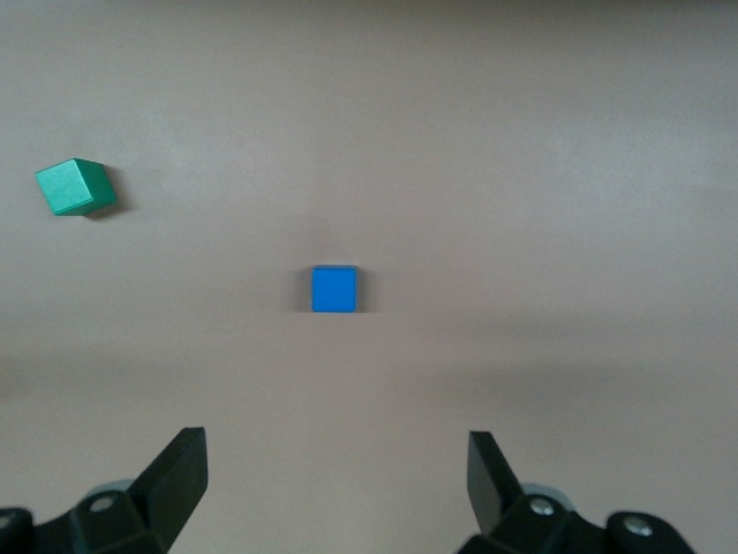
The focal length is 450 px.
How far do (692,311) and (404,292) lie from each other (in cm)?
37.5

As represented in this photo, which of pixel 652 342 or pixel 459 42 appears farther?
pixel 652 342

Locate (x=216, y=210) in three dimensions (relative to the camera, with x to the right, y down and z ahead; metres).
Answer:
(-0.188, -0.083, 0.539)

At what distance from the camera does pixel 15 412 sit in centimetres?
56.8

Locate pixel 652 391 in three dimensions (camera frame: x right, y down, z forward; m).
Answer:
(0.371, 0.149, 0.586)

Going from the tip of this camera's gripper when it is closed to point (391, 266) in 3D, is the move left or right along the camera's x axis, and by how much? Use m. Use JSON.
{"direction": "right", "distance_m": 0.035}

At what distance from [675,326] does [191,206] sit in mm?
630

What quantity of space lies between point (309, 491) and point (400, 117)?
49.4cm

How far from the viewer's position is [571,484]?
1.972 feet

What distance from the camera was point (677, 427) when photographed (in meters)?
0.59

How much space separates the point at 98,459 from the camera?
1.901 ft

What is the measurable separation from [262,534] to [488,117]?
0.62m

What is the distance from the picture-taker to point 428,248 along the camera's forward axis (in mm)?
551

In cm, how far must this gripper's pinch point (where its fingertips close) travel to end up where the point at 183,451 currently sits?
5.7

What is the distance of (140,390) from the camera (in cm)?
56.8

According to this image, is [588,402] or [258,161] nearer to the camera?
[258,161]

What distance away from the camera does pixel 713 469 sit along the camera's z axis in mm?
603

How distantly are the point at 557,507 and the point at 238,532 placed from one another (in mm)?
616

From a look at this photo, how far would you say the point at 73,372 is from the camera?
22.13 inches

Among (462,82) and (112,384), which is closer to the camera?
(462,82)

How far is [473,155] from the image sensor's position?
53.7 cm

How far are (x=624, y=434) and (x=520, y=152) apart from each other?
0.40 meters

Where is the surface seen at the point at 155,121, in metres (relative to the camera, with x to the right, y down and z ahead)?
(-0.256, -0.185, 0.522)

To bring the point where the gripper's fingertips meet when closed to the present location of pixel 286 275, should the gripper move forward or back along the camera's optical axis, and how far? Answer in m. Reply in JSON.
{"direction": "forward", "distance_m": 0.388}

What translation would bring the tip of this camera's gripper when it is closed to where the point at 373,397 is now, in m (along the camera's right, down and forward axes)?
(0.012, 0.093, 0.413)
